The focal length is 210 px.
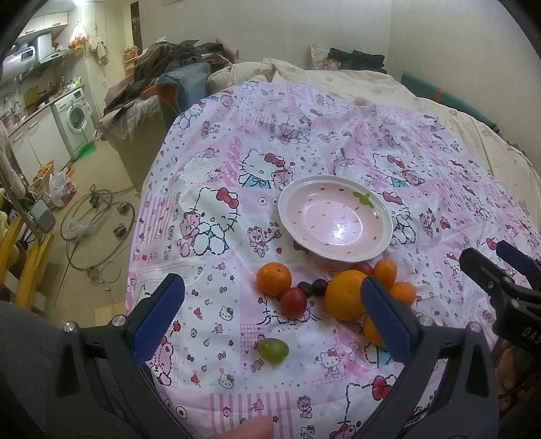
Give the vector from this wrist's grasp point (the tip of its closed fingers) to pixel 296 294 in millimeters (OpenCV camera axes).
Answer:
(29, 56, 100)

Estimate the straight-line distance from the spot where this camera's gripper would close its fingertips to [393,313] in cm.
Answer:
8.0

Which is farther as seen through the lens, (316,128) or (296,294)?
(316,128)

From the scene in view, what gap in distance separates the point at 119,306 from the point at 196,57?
3.345 feet

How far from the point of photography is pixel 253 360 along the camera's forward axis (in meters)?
0.190

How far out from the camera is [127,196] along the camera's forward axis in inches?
43.11

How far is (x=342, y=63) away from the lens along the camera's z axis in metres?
1.178

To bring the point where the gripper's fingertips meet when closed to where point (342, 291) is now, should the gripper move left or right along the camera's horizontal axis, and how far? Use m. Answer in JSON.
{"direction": "right", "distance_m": 0.083}

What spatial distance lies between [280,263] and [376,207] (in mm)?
219

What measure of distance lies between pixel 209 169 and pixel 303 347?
1.128ft

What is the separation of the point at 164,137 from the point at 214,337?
715mm

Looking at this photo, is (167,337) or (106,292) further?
(106,292)

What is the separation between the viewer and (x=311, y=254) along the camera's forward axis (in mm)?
299

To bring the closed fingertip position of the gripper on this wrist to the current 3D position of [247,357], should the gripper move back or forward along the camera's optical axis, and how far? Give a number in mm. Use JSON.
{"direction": "forward", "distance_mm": 61}

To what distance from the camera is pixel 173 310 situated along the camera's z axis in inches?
3.47

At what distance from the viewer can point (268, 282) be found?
23.8cm

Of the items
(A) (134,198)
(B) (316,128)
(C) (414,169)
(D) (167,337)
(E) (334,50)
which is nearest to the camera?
(D) (167,337)

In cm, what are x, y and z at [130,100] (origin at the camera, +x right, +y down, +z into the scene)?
(-57.0, -46.6, 59.6)

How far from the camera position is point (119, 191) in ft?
3.718

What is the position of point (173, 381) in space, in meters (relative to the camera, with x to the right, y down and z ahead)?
(-0.106, 0.178, 0.153)

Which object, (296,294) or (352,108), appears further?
(352,108)

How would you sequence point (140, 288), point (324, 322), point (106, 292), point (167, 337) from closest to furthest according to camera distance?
point (167, 337) < point (324, 322) < point (140, 288) < point (106, 292)

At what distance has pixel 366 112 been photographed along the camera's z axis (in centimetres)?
58.8

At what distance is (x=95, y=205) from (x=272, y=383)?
151.8 cm

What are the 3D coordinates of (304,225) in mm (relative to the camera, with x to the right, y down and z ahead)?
(53, 15, 338)

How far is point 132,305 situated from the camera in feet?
0.813

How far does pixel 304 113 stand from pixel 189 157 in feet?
1.335
